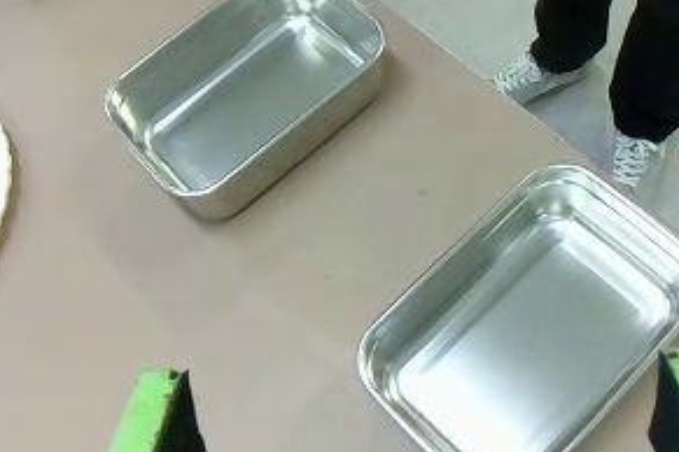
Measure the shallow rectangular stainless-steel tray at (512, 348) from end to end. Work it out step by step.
True span ≈ 18.7 cm
Opposite edges: (419, 441), (645, 215)
Span in pixels = √((645 − 419)² + (441 − 215)²) = 320 px
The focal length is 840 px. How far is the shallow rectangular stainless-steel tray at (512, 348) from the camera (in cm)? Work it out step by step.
Distance = focal length × true span / span in pixels = 840 × 18.7 / 320 = 49.1 cm
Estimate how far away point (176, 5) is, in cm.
68.9
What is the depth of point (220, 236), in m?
0.569
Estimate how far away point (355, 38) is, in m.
0.609
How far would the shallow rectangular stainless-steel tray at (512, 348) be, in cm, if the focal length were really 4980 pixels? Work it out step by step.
Distance = focal length × true span / span in pixels = 4980 × 18.7 / 320 = 291.0 cm
